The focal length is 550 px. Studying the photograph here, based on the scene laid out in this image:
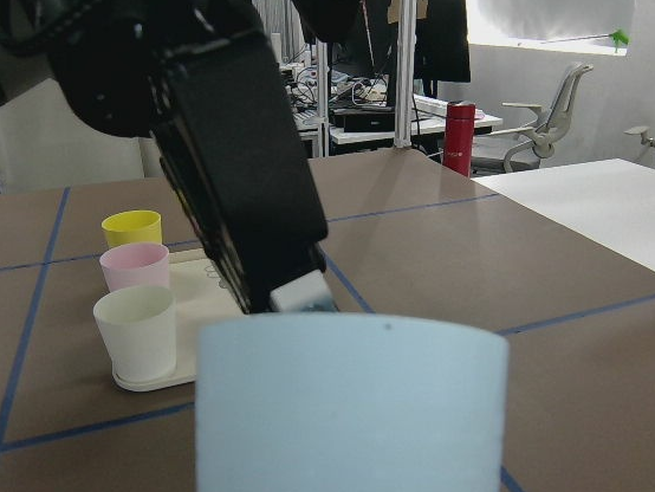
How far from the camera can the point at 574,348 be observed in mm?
588

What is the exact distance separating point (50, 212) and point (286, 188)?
966mm

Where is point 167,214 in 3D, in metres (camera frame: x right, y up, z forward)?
(-0.293, 0.057, 0.997)

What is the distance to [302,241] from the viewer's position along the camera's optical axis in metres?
0.205

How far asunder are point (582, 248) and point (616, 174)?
79.0cm

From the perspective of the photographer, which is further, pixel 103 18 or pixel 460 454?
pixel 103 18

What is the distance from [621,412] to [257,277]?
0.437 m

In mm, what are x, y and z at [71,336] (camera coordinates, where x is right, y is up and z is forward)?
(-299, -106, 634)

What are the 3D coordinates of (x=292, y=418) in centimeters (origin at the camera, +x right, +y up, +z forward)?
(-0.8, -4.2, 13.1)

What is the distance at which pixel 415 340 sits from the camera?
134mm

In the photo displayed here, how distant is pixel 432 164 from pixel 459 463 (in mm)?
1143

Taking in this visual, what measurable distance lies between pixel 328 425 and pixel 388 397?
0.052 feet

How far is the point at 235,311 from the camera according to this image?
670 mm

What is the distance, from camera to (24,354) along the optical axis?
0.603m

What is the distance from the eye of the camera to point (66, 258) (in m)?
0.831

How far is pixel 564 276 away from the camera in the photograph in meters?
0.738

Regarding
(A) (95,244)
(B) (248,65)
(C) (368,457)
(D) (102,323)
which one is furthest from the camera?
(A) (95,244)

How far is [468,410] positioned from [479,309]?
548mm

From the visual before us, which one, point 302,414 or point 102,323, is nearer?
point 302,414

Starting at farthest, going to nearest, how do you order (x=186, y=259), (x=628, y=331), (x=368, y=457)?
(x=186, y=259), (x=628, y=331), (x=368, y=457)

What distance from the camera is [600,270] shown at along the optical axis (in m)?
0.753

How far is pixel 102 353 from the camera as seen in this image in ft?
1.975

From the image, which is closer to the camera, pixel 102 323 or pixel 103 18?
pixel 103 18
